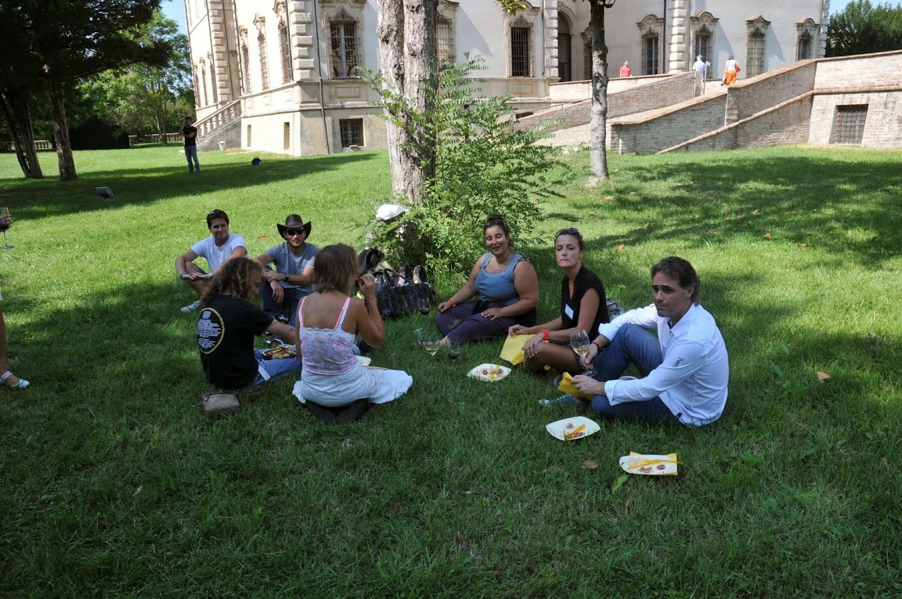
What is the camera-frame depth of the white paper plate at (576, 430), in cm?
429.3
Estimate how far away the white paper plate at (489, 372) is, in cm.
530.5
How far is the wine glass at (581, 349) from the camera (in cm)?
436.3
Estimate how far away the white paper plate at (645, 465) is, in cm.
378.9
